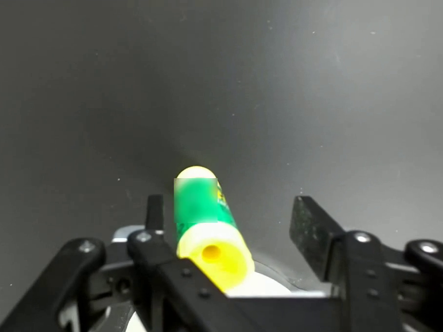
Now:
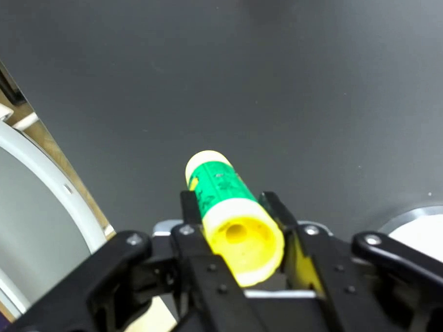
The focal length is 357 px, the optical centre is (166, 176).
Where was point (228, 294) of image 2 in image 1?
on the gripper
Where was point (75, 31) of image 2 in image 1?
out of view
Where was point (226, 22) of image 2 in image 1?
out of view
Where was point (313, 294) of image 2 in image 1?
on the gripper
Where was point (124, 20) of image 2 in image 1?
out of view
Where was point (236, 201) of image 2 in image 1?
moved
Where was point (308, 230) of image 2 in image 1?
on the gripper
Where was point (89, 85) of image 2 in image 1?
out of view
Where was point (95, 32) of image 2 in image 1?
out of view
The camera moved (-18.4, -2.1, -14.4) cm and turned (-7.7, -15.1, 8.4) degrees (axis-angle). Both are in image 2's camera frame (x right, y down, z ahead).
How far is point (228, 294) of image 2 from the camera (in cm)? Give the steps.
Match in image 1: it moves with the camera, so can't triangulate
Depth ≈ 8.7 cm
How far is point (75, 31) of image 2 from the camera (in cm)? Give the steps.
Match in image 1: out of view, so can't triangulate
Depth ≈ 39.8 cm
